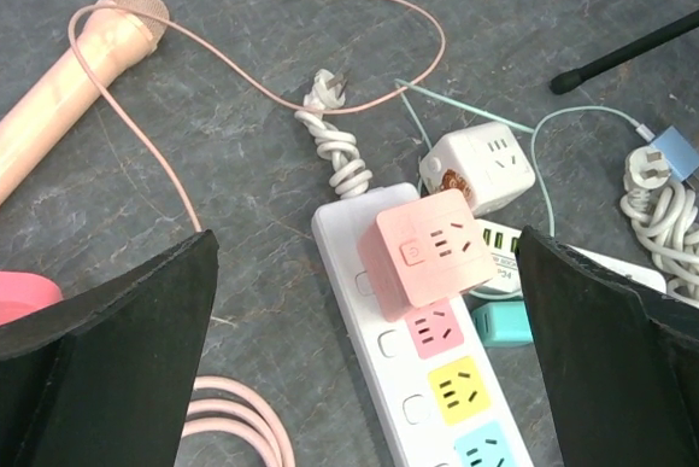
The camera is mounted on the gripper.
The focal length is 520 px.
Suppose the photo is turned upside down. Does the plug at (650, 171) end up nearer the top than the pink microphone at (121, 38)? Answer: yes
If a person has spotted the plug at (650, 171), is looking leftward in the picture the right advice for finding the pink microphone at (121, 38)? Answer: yes
If a zoomed-in crop is centered on the plug at (650, 171) and I want it on the pink microphone at (121, 38) instead, which way do I slide the crop, left or right? Answer: left
